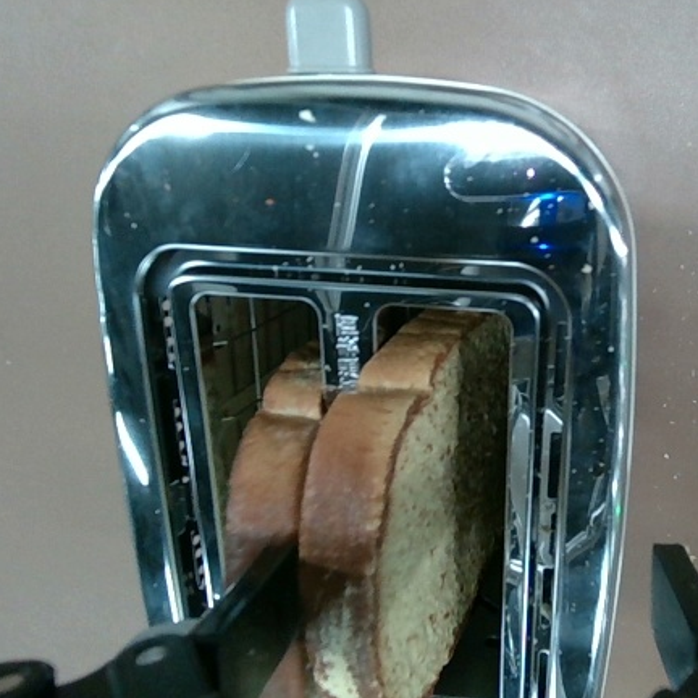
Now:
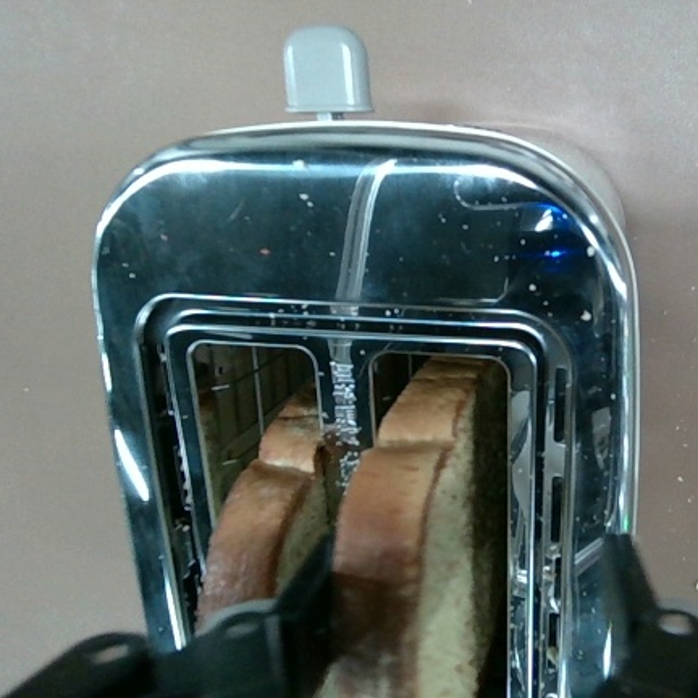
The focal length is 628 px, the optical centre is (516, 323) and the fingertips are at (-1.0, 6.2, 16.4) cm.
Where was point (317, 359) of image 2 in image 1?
[321, 311]
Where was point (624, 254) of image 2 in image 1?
[624, 214]
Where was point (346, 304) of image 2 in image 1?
[351, 256]
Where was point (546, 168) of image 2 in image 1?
[551, 124]
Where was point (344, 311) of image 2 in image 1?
[349, 263]
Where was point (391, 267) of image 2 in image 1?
[396, 218]
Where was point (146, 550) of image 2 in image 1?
[141, 505]
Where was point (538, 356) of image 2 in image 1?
[540, 309]
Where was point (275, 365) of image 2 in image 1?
[272, 326]
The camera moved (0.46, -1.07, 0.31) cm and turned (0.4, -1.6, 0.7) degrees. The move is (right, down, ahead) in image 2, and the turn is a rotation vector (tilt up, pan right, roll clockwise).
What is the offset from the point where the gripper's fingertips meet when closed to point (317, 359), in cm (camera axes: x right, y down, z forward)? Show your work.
In image 1: (321, 311)
Lens distortion: small
With the camera's turn undone = (321, 311) rotated by (-0.4, 1.6, -0.7) degrees = (340, 318)
Shift in y = 318 − 359 = -41 px
Pixels from centre = 318 − 323 = -5 px
Depth = (focal length × move down − pixels from centre × move ahead) / shift = (628 × (-1.07) − (-5) × 0.31) / (-41) = (-671.96 − (-1.55)) / (-41) = -670.41 / (-41) = 16.4 cm
Right of the camera = (x − centre x) × depth / focal length = (317 − 516) × 16.4 / 628 = -5.2 cm
Down from the camera = (y − centre y) × depth / focal length = (359 − 323) × 16.4 / 628 = 0.9 cm
From the fingertips = (right, down, depth) − fingertips = (-5.2, 0.9, 16.4) − (-1.0, 6.2, 16.4) = (-4.2, -5.3, 0.0) cm
Is that point where the fingertips would close? no
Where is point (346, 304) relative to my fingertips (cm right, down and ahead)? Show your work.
In image 1: (351, 256)
Lens distortion: small
With the camera's turn undone = (351, 256) rotated by (-0.4, 1.6, -0.7) degrees = (369, 263)
Shift in y = 263 − 304 = -41 px
Pixels from centre = 263 − 323 = -60 px
Depth = (focal length × move down − pixels from centre × move ahead) / shift = (628 × (-1.07) − (-60) × 0.31) / (-41) = (-671.96 − (-18.6)) / (-41) = -653.36 / (-41) = 15.9 cm
Right of the camera = (x − centre x) × depth / focal length = (346 − 516) × 15.9 / 628 = -4.3 cm
Down from the camera = (y − centre y) × depth / focal length = (304 − 323) × 15.9 / 628 = -0.5 cm
From the fingertips = (right, down, depth) − fingertips = (-4.3, -0.5, 15.9) − (-1.0, 6.2, 16.4) = (-3.3, -6.7, -0.5) cm
Is that point where the fingertips would close? no
